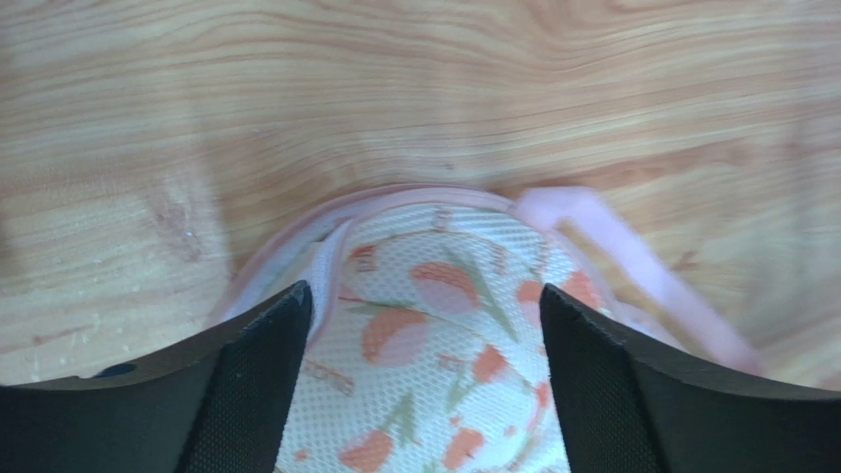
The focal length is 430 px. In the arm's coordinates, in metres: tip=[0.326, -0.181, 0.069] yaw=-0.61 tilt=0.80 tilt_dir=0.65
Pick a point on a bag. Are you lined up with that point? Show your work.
Bag: pixel (428, 261)
Going straight down, the gripper lands at: (407, 280)
Offset right in the picture ≈ 0.009 m
Offset up in the picture ≈ 0.008 m
Picture right, in the arm's axes = (cos(yaw), sin(yaw)) = (cos(-0.61), sin(-0.61)) = (0.820, -0.573)
Picture up, in the arm's axes = (-sin(yaw), cos(yaw)) = (0.573, 0.820)
Move = offset right × picture right + offset up × picture up = 0.009 × (0.820, -0.573) + 0.008 × (0.573, 0.820) = (0.012, 0.001) m
Target = tip + move = (0.326, -0.181) + (0.012, 0.001) = (0.338, -0.180) m
Distance to move = √(0.012² + 0.001²) = 0.012 m
Lined up (within 0.02 m)? 0.012 < 0.02, so yes
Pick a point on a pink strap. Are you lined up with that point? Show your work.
Pink strap: pixel (550, 205)
Going straight down, the gripper lands at: (407, 280)
Offset right in the picture ≈ 0.088 m
Offset up in the picture ≈ 0.028 m
Picture right, in the arm's axes = (cos(yaw), sin(yaw)) = (cos(-0.61), sin(-0.61)) = (0.820, -0.573)
Picture up, in the arm's axes = (-sin(yaw), cos(yaw)) = (0.573, 0.820)
Move = offset right × picture right + offset up × picture up = 0.088 × (0.820, -0.573) + 0.028 × (0.573, 0.820) = (0.088, -0.027) m
Target = tip + move = (0.326, -0.181) + (0.088, -0.027) = (0.414, -0.208) m
Distance to move = √(0.088² + (-0.027)²) = 0.092 m
Lined up (within 0.02 m)? 0.092 ≥ 0.02, so no
